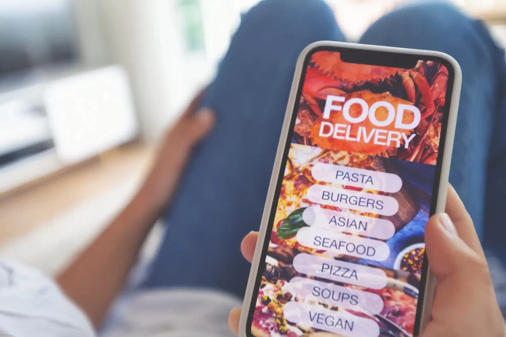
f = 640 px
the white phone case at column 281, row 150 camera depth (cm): 28
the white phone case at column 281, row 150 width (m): 0.08
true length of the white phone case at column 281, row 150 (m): 0.15
